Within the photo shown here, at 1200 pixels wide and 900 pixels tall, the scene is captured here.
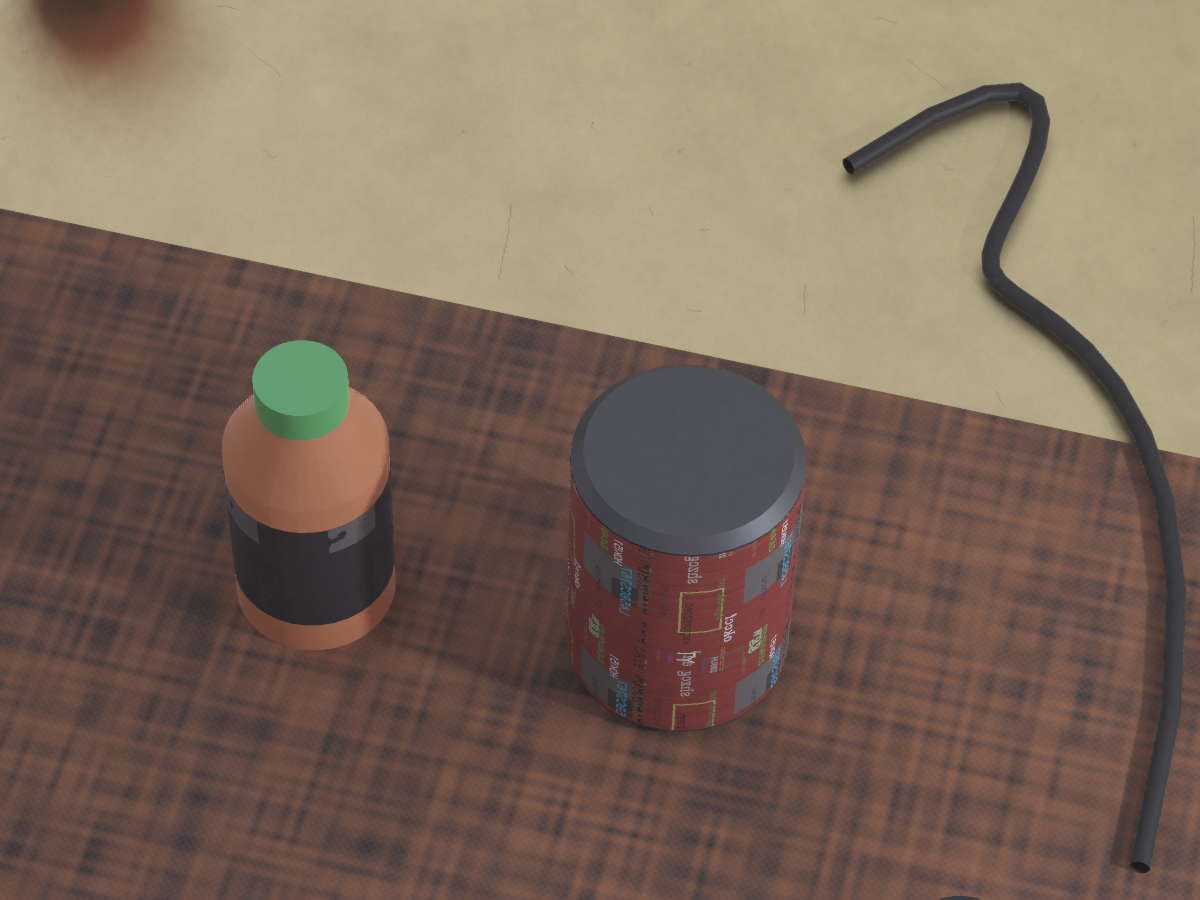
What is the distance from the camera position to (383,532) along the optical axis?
47.99 inches

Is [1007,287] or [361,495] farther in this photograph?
[1007,287]

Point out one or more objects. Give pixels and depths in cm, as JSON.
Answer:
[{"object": "bottle", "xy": [309, 501], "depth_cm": 118.2}]

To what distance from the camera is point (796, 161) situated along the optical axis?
4.528 ft

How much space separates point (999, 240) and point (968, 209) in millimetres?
24

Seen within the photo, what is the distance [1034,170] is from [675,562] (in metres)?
0.30

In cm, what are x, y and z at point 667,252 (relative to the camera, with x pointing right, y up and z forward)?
(2.5, 7.2, 135.3)

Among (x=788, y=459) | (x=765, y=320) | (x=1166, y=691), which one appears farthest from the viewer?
(x=765, y=320)

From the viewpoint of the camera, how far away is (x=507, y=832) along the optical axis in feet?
3.96

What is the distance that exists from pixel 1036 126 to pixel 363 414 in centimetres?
32.4

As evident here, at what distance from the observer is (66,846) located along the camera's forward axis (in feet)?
3.94

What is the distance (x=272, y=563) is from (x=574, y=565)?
0.327 ft

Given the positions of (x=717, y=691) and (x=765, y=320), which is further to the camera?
(x=765, y=320)

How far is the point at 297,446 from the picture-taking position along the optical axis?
3.853ft

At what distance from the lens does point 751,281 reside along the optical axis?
4.415ft

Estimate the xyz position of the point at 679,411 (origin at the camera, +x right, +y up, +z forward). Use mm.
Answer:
(25, 12, 1171)

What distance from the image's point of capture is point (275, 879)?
3.919 ft

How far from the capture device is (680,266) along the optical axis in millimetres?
1349
